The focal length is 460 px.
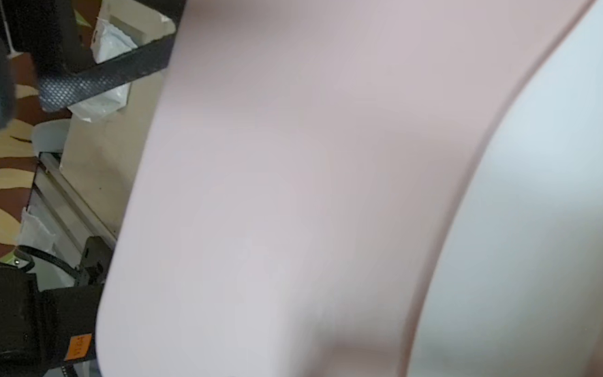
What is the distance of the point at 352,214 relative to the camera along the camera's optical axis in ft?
0.313

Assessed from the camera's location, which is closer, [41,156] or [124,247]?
[124,247]

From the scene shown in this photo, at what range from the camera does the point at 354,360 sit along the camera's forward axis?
9.5cm

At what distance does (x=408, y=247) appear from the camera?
3.37 inches

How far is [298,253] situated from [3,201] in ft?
2.338

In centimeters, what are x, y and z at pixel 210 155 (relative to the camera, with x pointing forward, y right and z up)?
(13.4, -2.3, 0.9)

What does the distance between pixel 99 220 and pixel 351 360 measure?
0.537 metres

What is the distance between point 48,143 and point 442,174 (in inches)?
28.77

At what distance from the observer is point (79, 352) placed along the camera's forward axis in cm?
47.0

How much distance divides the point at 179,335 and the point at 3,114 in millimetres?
68

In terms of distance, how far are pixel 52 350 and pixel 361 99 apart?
0.441 meters

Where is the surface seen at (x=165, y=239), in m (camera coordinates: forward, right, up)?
(0.150, -0.037, -0.013)

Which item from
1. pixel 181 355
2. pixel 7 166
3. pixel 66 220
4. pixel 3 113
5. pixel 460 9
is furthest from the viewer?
pixel 7 166

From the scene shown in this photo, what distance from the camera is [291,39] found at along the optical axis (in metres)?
0.109

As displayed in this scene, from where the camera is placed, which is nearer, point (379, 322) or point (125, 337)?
point (379, 322)

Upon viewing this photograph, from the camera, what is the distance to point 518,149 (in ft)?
0.224

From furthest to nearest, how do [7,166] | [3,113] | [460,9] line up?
1. [7,166]
2. [3,113]
3. [460,9]

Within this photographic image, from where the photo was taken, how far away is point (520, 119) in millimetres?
68

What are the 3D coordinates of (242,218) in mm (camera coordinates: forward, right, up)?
(123, -13, -6)

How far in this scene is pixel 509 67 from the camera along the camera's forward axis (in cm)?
6.8

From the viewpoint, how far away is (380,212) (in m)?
0.090

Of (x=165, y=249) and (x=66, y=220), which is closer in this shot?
(x=165, y=249)
